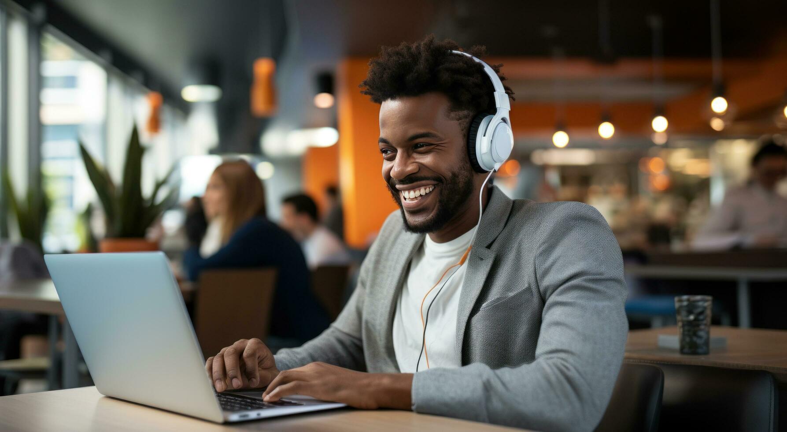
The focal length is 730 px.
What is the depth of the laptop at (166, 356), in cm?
94.0
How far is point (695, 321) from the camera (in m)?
1.539
